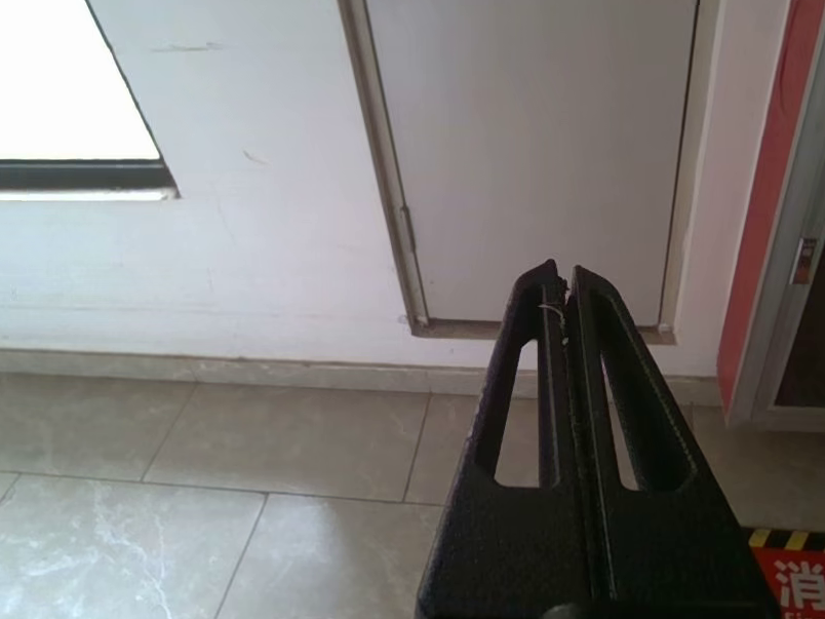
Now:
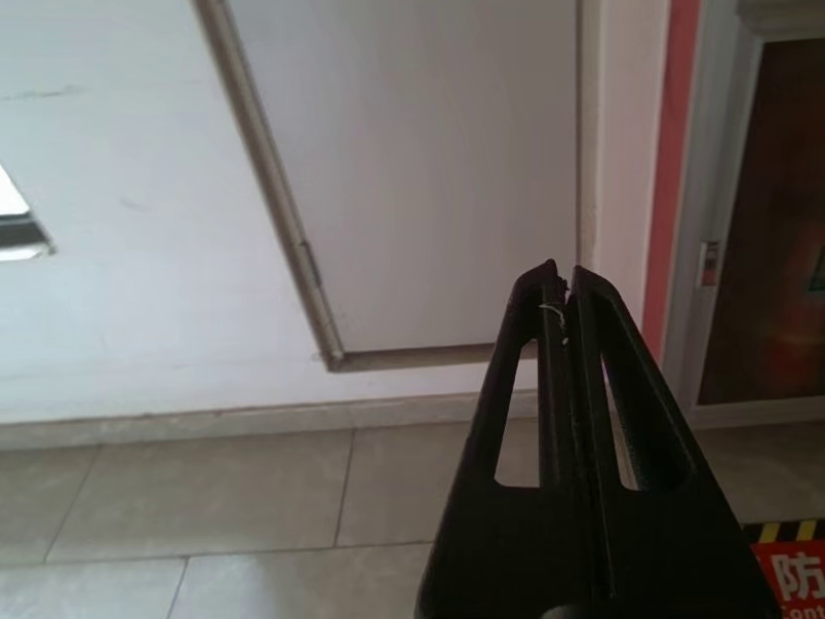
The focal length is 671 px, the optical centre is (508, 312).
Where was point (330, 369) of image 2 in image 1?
[414, 332]
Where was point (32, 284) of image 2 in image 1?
[156, 226]
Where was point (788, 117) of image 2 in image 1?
out of view
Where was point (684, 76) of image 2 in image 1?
[801, 68]
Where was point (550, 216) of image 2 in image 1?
[645, 202]
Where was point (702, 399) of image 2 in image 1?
[780, 400]
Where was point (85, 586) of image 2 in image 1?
[175, 507]
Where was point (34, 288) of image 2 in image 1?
[157, 229]
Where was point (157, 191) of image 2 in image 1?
[277, 147]
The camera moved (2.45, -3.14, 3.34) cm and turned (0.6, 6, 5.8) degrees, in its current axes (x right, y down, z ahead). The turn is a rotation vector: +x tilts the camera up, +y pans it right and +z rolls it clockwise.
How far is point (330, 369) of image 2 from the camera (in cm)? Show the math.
Match in image 1: (414, 332)
Lens distortion: small
Corrected for the turn = (414, 332) rotated by (-0.6, -6, -5.8) degrees = (344, 353)
Shift in y = 353 - 369 = -16 px
Pixels from centre = 353 - 312 = 41 px
Depth = (focal length · move down - pixels from centre · move ahead) / shift = (671 · (-3.14) - 41 · 3.34) / (-16) = (-2106.94 - 136.94) / (-16) = -2243.88 / (-16) = 140.2 cm
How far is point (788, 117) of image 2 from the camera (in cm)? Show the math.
Match in image 1: out of view, so can't triangulate
Estimated depth ≈ 85.5 cm
